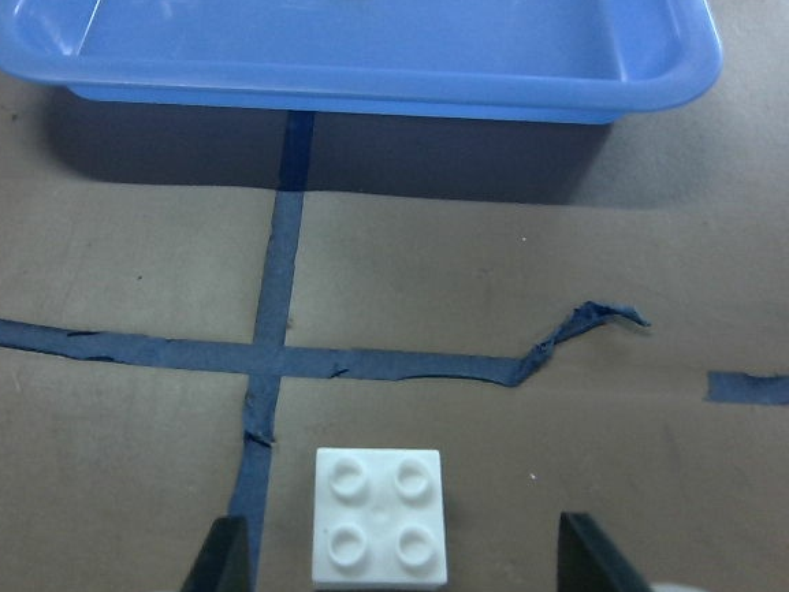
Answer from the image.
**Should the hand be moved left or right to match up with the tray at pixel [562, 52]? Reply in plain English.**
For alignment with the tray at pixel [562, 52], the direction of travel is right.

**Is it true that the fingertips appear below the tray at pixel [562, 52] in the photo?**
Yes.

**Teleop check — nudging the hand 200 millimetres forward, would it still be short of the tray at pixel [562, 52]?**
no

